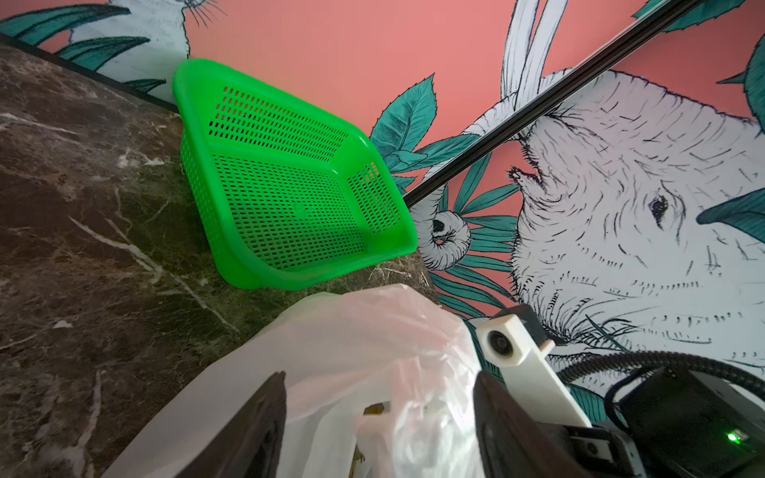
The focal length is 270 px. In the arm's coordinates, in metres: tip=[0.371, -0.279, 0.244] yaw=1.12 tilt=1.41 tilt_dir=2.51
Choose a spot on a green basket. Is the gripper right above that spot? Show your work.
Green basket: at (304, 213)
Spot straight below the gripper: (150, 475)
Gap right in the picture ≈ 0.043 m
Gap up in the picture ≈ 0.320 m
Picture right, in the arm's axes = (cos(yaw), sin(yaw)) = (cos(1.12), sin(1.12)) = (0.436, 0.900)
Picture up, in the arm's axes = (-sin(yaw), cos(yaw)) = (-0.900, 0.436)
Move = gap right × picture right + gap up × picture up = 0.043 × (0.436, 0.900) + 0.320 × (-0.900, 0.436) = (-0.269, 0.178) m
Target = tip + move = (0.371, -0.279) + (-0.269, 0.178) = (0.102, -0.101) m
Length of the move = √((-0.269)² + 0.178²) = 0.323 m
Lined up (within 0.02 m)? 0.323 ≥ 0.02, so no
